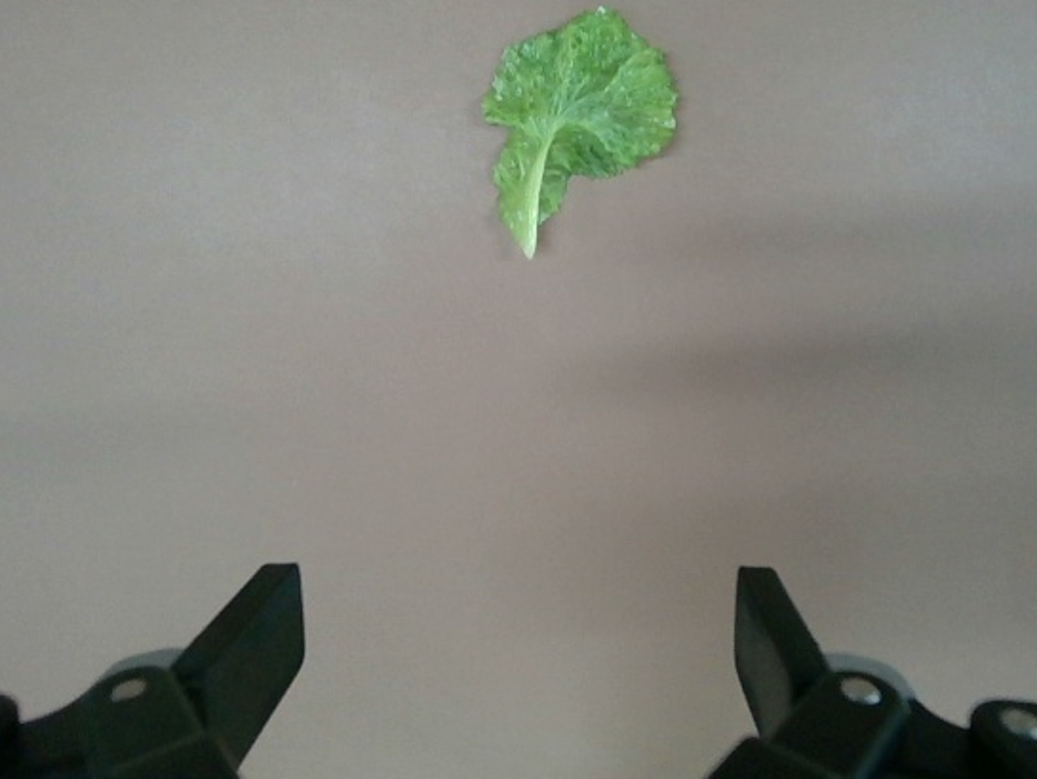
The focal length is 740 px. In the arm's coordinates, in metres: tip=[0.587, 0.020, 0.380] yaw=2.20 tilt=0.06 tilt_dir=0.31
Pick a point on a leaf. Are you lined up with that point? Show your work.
Leaf: pixel (583, 92)
Spot straight below the gripper: (561, 340)
Error right in the image: about 0.018 m
Error up in the image: about 0.175 m
Image right, in the arm's axes = (cos(yaw), sin(yaw)) = (cos(2.20), sin(2.20)) = (-0.589, 0.808)
Image up, in the arm's axes = (-sin(yaw), cos(yaw)) = (-0.808, -0.589)
Move = error right * image right + error up * image up = 0.018 * (-0.589, 0.808) + 0.175 * (-0.808, -0.589) = (-0.152, -0.089) m
Target = tip + move = (0.587, 0.020) + (-0.152, -0.089) = (0.435, -0.069) m
Length of the move = sqrt((-0.152)^2 + (-0.089)^2) = 0.176 m
Lined up (within 0.02 m)? 0.176 >= 0.02, so no
